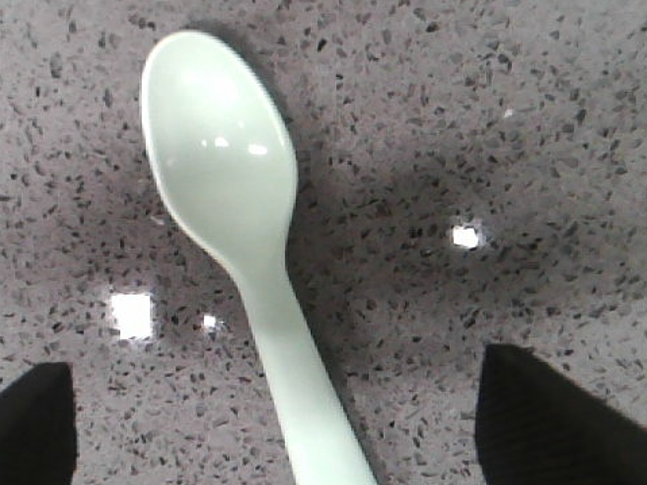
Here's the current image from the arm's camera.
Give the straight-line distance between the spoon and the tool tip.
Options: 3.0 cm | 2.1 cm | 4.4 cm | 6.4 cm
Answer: 6.4 cm
